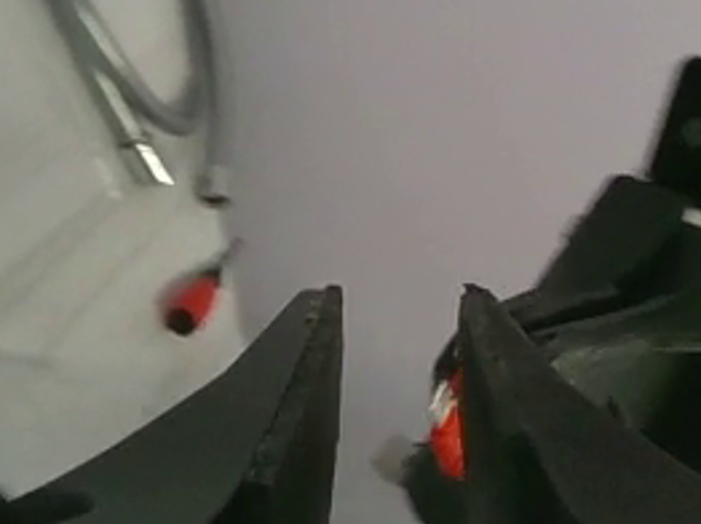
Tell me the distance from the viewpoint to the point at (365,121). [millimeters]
Roughly 808 mm.
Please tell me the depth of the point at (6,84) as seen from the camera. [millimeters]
Roughly 535 mm.
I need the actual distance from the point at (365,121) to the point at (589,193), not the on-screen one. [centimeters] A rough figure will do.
Roughly 18 cm.
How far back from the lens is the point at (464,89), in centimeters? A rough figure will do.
Roughly 79 cm.
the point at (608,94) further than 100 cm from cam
No.
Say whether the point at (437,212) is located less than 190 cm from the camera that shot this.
Yes.
